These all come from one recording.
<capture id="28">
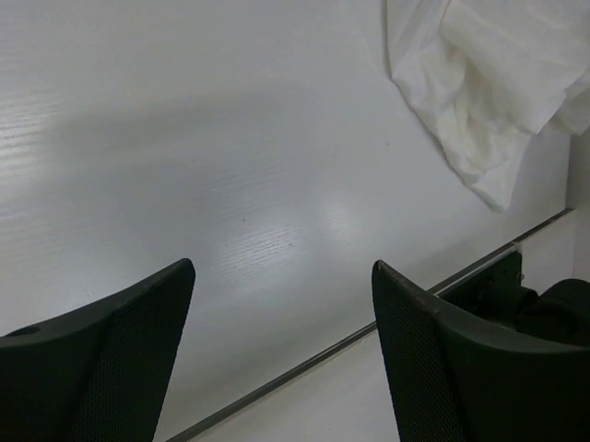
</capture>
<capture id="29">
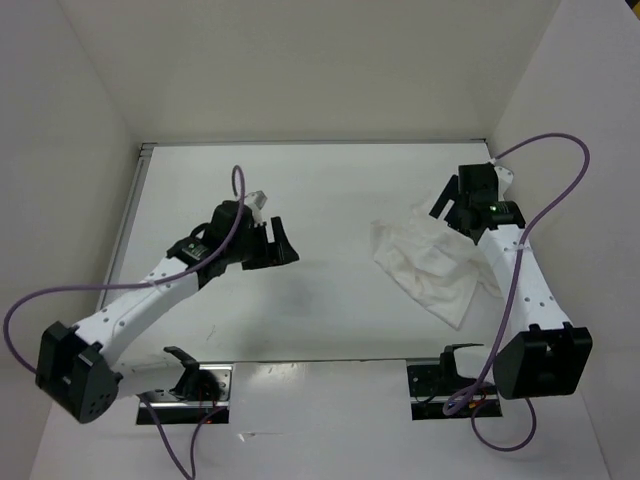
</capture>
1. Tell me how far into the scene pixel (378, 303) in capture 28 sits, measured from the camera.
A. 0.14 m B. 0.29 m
A
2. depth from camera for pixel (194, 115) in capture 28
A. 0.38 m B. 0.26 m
B
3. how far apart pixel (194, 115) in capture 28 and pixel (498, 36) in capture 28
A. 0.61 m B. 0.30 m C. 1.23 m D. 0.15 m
B
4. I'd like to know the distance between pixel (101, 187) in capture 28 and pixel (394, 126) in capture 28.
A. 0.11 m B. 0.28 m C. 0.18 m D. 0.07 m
B
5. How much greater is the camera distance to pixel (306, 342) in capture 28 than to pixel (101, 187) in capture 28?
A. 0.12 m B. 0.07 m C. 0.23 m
A
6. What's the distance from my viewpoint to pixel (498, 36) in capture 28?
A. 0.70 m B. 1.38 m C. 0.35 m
C
